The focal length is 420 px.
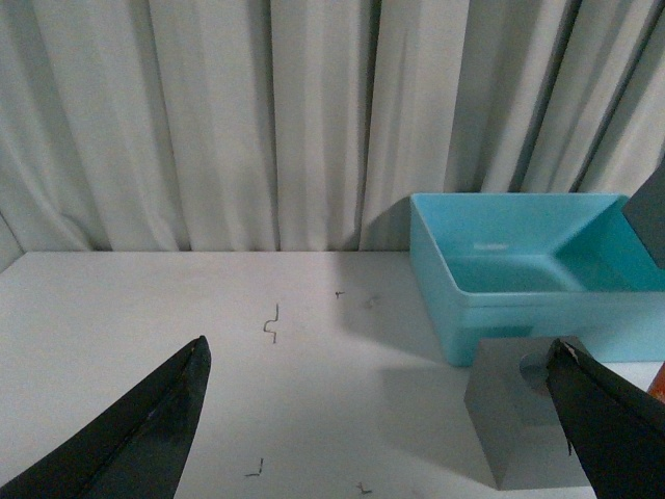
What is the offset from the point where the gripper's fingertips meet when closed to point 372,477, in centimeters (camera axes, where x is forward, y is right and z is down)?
(23.3, 2.4, 15.9)

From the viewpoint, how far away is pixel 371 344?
0.47 m

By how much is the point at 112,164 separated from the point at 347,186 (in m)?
0.31

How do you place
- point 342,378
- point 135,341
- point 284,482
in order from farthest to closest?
1. point 135,341
2. point 342,378
3. point 284,482

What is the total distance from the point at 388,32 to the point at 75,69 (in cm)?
35.7

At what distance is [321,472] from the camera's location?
0.34 metres

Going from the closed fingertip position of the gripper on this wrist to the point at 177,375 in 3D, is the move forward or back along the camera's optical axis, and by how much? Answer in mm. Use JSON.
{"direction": "back", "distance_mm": 19}

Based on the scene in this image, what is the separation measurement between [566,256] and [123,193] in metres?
0.65

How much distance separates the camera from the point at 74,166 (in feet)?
1.83

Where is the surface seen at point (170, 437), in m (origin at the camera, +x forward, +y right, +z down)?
(0.081, -0.032, 0.036)

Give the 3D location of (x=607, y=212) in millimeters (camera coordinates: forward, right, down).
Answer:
(596, 399, -62)

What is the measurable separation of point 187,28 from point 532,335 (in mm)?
487

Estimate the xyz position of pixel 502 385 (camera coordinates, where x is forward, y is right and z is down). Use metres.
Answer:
(0.314, 0.129, 0.099)

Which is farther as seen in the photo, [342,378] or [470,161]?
[470,161]

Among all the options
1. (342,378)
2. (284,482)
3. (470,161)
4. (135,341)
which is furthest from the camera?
(470,161)

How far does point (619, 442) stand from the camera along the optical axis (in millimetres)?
77

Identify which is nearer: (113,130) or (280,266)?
(113,130)

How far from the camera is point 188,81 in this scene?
0.48m

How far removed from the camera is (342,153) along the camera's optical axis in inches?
21.29

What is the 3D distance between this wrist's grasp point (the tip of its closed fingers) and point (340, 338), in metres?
0.38

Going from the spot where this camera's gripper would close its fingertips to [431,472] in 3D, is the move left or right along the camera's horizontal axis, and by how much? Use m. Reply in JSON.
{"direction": "right", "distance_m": 0.073}

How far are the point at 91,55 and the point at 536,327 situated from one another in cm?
55.9

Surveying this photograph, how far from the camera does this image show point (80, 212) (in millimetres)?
599

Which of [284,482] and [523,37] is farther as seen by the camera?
[523,37]

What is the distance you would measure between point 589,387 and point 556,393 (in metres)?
0.01

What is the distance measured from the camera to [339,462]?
0.35 meters

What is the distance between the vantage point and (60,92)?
19.00 inches
